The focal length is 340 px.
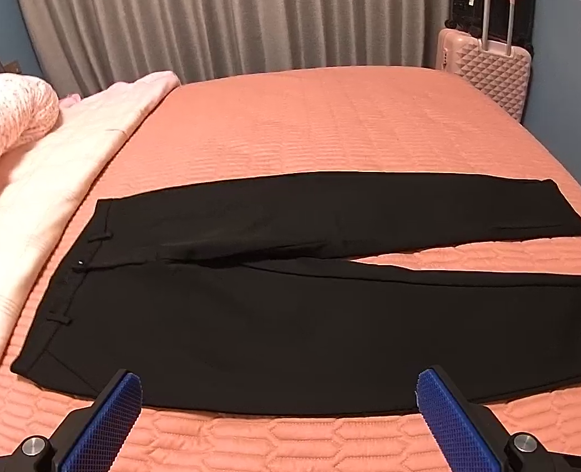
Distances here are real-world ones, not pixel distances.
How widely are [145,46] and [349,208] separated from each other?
161.9cm

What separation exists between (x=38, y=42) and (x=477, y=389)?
8.007 feet

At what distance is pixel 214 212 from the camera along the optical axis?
1.866 ft

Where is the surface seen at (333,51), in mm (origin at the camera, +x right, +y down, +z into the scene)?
(224, -959, 1582)

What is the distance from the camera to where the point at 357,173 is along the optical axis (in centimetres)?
61.8

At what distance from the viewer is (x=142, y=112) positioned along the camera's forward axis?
967 millimetres

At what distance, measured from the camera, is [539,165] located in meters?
0.651

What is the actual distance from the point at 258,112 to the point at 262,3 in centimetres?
90.3

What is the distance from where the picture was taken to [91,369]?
35.7 cm

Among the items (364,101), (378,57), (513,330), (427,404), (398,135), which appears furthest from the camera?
(378,57)

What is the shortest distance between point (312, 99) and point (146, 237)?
65.2cm

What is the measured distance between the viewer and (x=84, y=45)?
4.726 ft

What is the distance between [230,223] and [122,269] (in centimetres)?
18.3

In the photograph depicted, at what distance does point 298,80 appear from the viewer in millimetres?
1119

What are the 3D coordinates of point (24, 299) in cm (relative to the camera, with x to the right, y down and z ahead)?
(-45.6, 9.4, 45.0)

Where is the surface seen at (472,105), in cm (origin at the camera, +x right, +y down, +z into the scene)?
(56.1, -42.1, 90.3)

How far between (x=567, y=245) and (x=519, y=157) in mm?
301

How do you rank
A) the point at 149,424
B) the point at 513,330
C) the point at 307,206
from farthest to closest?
the point at 307,206
the point at 513,330
the point at 149,424

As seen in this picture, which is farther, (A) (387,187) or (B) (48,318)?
(A) (387,187)

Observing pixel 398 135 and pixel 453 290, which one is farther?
pixel 398 135

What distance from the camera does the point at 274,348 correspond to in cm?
37.1

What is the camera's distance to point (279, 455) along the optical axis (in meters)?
0.283
